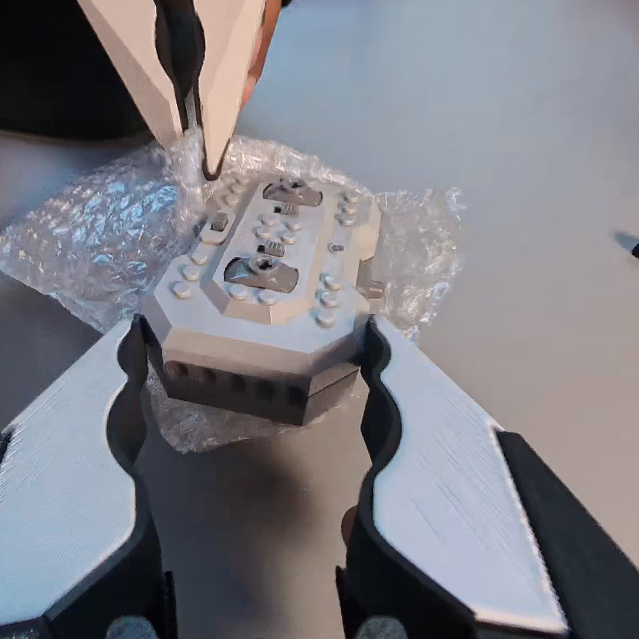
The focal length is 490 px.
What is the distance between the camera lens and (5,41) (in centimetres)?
29.0

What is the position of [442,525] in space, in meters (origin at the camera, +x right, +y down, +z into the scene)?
(0.018, 0.032, 0.073)

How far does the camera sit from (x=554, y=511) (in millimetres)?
78

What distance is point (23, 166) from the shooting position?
10.34 inches

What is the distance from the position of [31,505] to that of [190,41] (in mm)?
302

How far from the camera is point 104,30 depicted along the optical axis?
0.16 meters

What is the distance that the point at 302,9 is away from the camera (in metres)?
0.33

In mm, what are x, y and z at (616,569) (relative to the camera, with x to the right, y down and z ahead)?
(40, 35, 70)

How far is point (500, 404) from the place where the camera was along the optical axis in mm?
192

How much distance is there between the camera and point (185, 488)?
172 mm

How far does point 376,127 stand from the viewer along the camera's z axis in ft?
0.90

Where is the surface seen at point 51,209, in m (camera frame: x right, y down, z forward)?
(-0.121, -0.047, 0.208)

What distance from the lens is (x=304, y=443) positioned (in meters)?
0.18
